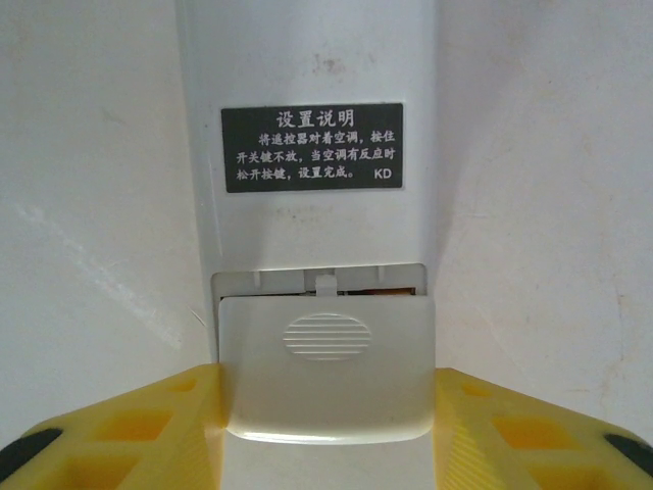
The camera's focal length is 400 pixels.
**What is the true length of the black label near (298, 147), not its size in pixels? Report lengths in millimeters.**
36

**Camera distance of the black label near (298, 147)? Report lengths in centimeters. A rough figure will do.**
8

